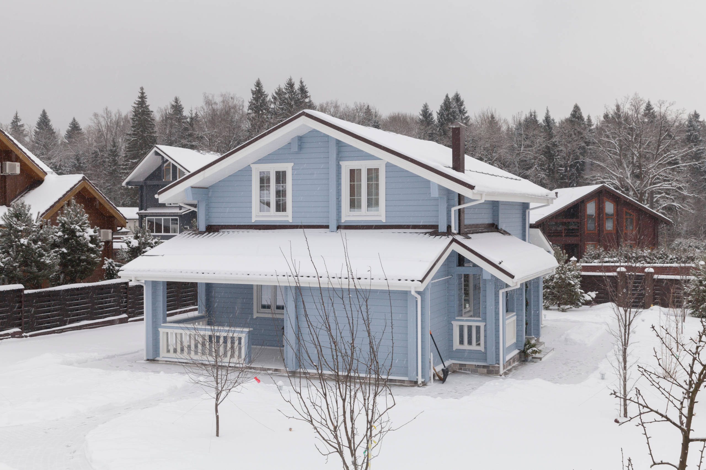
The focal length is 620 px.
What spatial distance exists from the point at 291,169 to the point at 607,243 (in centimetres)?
2844

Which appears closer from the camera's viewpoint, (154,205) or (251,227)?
(251,227)

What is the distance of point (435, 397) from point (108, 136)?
7134 centimetres

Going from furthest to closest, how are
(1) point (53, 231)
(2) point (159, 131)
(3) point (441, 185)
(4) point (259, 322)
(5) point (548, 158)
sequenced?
1. (2) point (159, 131)
2. (5) point (548, 158)
3. (1) point (53, 231)
4. (4) point (259, 322)
5. (3) point (441, 185)

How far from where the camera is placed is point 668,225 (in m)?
39.2

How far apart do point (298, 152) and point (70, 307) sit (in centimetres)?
897

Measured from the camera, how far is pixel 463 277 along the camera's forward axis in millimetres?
15242

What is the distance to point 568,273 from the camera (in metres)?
24.0

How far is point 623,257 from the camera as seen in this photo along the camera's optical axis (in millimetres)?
30375

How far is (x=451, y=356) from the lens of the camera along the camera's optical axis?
46.4 feet

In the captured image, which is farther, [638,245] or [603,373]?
[638,245]

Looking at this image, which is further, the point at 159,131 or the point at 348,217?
the point at 159,131

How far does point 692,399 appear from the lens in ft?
9.59

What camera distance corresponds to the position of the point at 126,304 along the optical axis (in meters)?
20.5

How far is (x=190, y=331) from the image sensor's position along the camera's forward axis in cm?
1382

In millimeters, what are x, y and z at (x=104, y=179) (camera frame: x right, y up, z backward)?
(-26923, 5988, -67000)

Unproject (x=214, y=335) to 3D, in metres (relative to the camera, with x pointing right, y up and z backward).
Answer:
(-2.34, -1.71, -10.46)

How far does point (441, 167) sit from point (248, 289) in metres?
6.24

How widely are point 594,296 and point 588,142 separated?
42708 mm

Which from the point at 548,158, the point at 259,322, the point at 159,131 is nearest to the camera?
the point at 259,322

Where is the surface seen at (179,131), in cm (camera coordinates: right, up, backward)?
(-1989, 1185, -7100)

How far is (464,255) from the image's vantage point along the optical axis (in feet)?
42.5

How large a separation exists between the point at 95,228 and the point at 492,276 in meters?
13.4
